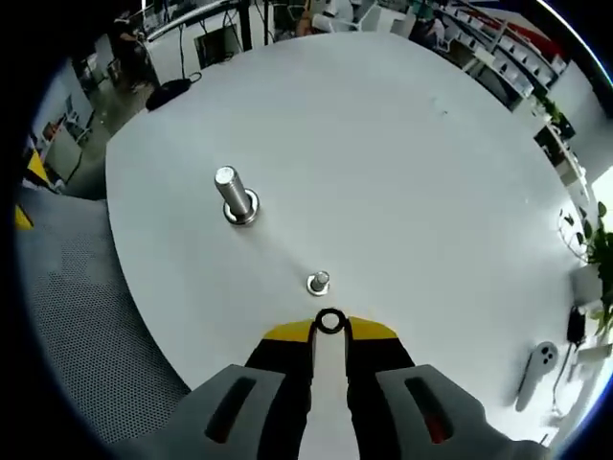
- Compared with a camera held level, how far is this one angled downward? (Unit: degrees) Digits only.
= 69
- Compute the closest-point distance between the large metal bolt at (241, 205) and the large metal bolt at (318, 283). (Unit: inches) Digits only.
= 2.9
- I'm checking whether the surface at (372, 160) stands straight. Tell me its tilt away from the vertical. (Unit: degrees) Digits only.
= 90
